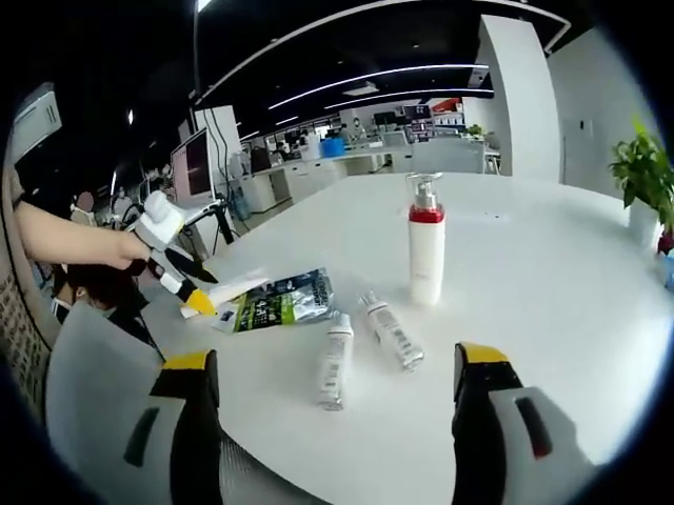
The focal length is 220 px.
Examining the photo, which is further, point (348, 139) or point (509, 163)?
point (348, 139)

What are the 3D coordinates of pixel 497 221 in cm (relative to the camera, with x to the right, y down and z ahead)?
(38.3, -7.1, 41.8)

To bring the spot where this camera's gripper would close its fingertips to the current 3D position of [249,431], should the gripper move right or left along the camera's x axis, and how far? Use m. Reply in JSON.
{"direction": "left", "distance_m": 0.097}

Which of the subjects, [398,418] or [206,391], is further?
[398,418]

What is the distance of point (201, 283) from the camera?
444 mm

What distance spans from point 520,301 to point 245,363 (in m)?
0.372

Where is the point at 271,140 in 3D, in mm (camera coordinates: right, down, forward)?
(-1610, -2789, 4913)

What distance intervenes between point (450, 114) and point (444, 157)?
4601 mm

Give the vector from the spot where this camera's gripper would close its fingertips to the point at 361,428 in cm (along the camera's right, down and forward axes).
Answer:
(1.2, 10.2, 2.1)

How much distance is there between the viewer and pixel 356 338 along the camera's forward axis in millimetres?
249

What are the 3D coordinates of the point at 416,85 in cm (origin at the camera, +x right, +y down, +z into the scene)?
(199.5, -407.4, 404.7)

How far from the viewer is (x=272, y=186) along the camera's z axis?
373.5 centimetres

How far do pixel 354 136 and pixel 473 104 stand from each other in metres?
3.124

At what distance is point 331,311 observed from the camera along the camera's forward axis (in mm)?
297

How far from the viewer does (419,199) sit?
0.215 meters

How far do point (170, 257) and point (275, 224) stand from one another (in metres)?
0.422

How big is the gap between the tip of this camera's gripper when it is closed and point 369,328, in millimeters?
139

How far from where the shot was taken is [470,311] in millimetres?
236

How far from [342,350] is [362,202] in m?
0.571

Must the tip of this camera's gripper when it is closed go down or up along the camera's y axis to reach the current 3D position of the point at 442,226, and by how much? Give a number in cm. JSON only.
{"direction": "up", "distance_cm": 8.2}

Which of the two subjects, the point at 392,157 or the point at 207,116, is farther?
the point at 207,116

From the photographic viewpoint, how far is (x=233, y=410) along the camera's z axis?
0.176m

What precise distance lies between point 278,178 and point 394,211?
3.495m

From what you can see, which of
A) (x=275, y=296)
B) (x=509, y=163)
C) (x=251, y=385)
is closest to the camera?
(x=251, y=385)

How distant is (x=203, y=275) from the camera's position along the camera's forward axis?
14.11 inches

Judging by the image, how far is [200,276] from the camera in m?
0.352

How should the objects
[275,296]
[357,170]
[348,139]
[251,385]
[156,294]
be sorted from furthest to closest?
[348,139] > [357,170] > [156,294] > [275,296] > [251,385]
